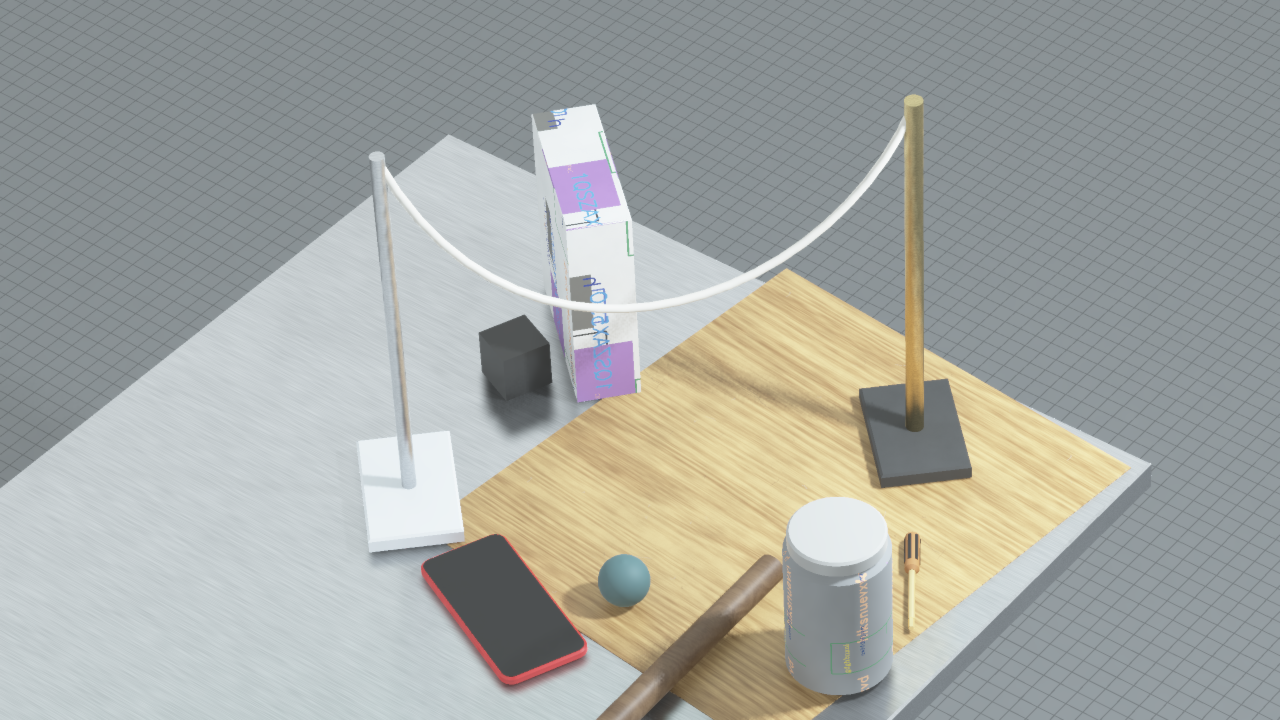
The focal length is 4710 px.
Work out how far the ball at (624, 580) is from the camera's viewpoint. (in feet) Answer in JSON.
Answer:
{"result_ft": 12.4}
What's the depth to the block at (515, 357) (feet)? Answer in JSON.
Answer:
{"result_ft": 13.1}
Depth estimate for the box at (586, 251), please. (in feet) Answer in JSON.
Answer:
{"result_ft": 12.8}
